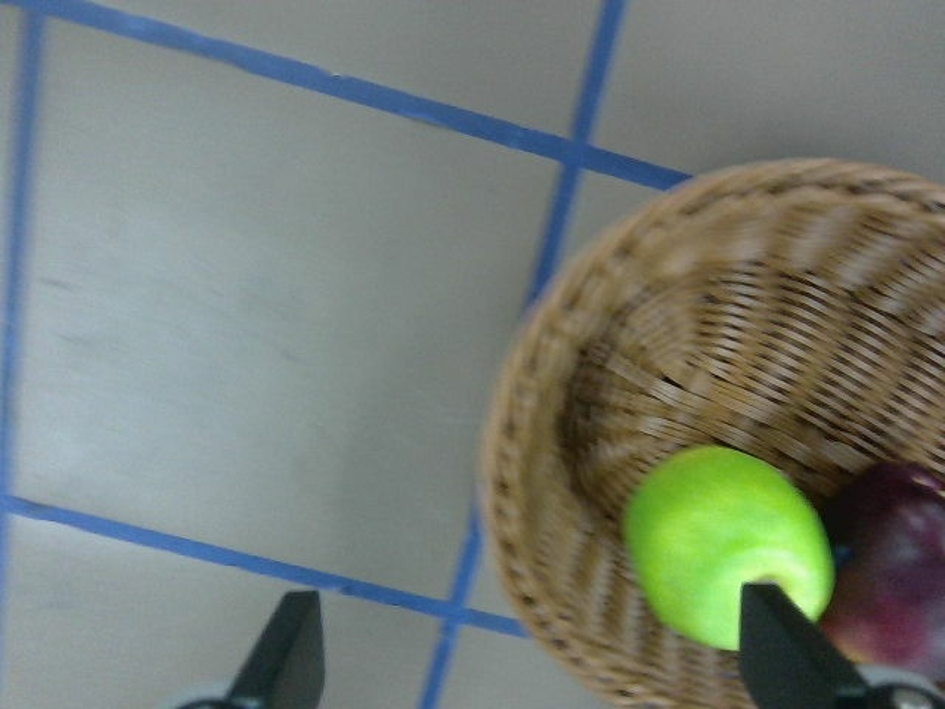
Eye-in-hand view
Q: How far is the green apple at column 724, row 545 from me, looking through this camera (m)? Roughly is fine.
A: 0.27 metres
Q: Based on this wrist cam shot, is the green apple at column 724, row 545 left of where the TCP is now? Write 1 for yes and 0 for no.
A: 0
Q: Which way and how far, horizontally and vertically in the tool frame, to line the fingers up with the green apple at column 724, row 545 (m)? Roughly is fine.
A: right: 0.09 metres; down: 0.03 metres
